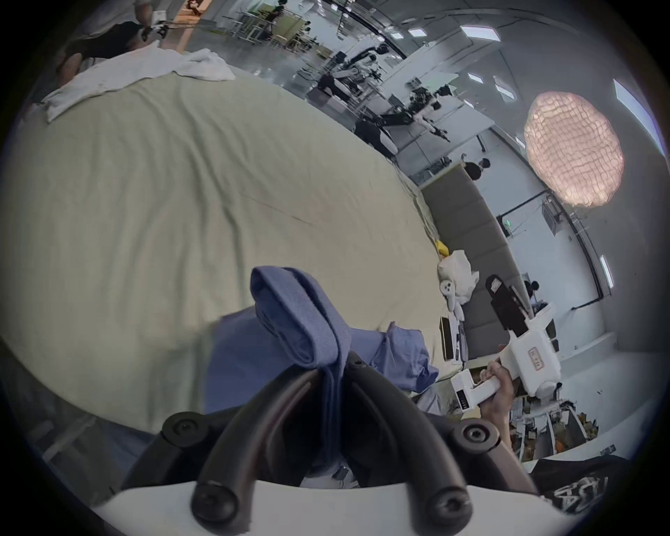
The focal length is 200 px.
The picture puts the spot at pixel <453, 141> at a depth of 83.3 inches.
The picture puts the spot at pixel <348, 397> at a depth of 3.1 inches.
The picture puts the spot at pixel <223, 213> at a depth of 10.6 inches.
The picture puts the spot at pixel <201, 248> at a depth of 9.0 inches.
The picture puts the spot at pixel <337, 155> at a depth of 24.4 inches.
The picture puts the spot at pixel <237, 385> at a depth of 7.4 inches.
